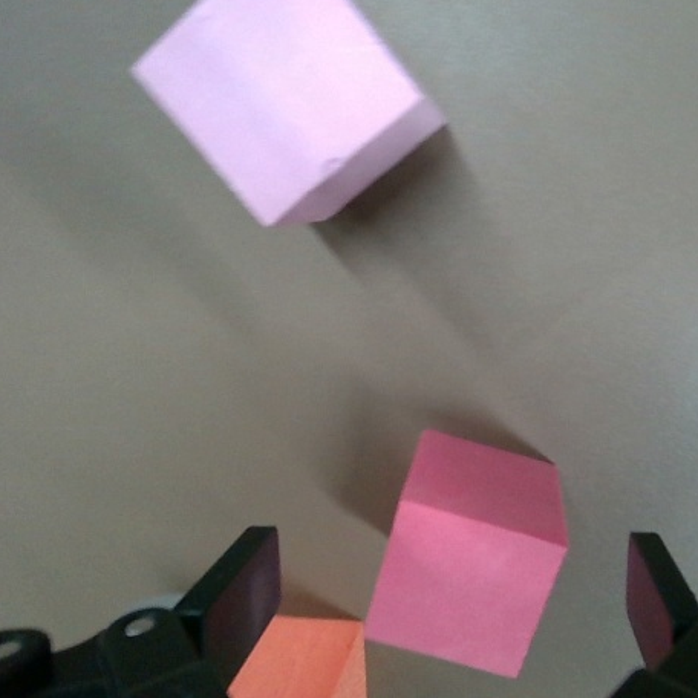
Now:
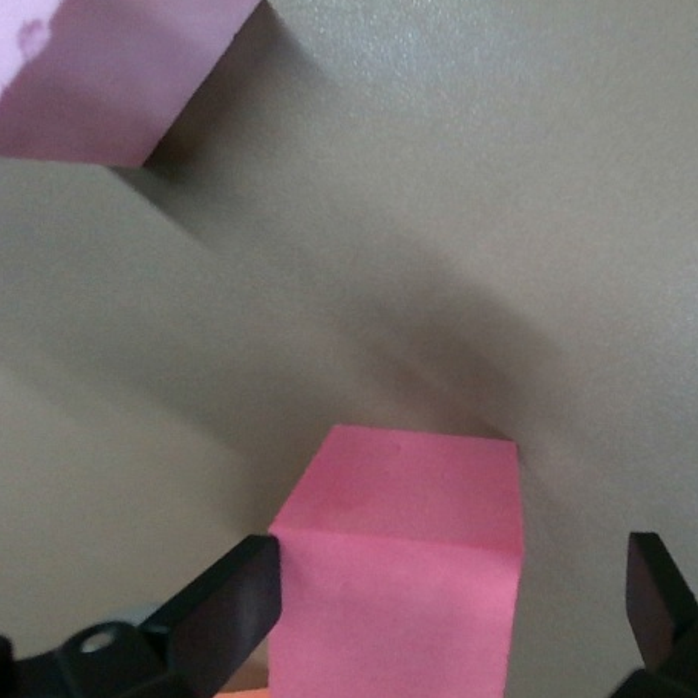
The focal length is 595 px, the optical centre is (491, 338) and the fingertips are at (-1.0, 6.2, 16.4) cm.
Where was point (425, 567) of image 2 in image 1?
[499, 546]
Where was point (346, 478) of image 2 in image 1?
[443, 474]
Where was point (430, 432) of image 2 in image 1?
[496, 448]
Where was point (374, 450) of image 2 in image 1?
[458, 454]
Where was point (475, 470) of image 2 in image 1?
[530, 481]
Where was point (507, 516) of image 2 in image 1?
[555, 517]
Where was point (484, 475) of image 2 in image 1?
[536, 488]
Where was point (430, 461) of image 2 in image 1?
[499, 469]
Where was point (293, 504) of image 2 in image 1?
[412, 485]
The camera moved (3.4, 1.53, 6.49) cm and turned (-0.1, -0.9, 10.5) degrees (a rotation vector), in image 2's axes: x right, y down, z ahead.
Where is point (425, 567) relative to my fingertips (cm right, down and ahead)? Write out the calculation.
Same point in image 1: (499, 546)
Lens distortion: small
Corrected for the turn = (499, 546) rotated by (0.1, 0.9, -10.5) degrees = (546, 539)
Shift in x = 546 - 425 = 121 px
Pixels from centre = 546 - 491 = 55 px
Depth = (focal length * move right - pixels from centre * move ahead) / shift = (595 * 3.4 - 55 * 6.49) / 121 = (2023 - 356.95) / 121 = 1666.05 / 121 = 13.8 cm
Right of the camera = (x - centre x) * depth / focal length = (425 - 491) * 13.8 / 595 = -1.5 cm
Down from the camera = (y - centre y) * depth / focal length = (567 - 338) * 13.8 / 595 = 5.3 cm
Offset = (right, down, depth) - fingertips = (-1.5, 5.3, 13.8) - (-1.0, 6.2, 16.4) = (-0.5, -0.9, -2.6) cm
Would the fingertips close on that exact spot? maybe
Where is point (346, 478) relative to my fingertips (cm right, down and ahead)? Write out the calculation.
Same point in image 1: (443, 474)
Lens distortion: small
Corrected for the turn = (443, 474) rotated by (0.1, 0.9, -10.5) degrees = (478, 478)
Shift in x = 478 - 346 = 132 px
Pixels from centre = 478 - 491 = -13 px
Depth = (focal length * move right - pixels from centre * move ahead) / shift = (595 * 3.4 - (-13) * 6.49) / 132 = (2023 - (-84.37)) / 132 = 2107.37 / 132 = 16.0 cm
Right of the camera = (x - centre x) * depth / focal length = (346 - 491) * 16.0 / 595 = -3.9 cm
Down from the camera = (y - centre y) * depth / focal length = (478 - 338) * 16.0 / 595 = 3.8 cm
Offset = (right, down, depth) - fingertips = (-3.9, 3.8, 16.0) - (-1.0, 6.2, 16.4) = (-2.9, -2.4, -0.4) cm
Would the fingertips close on that exact spot? no
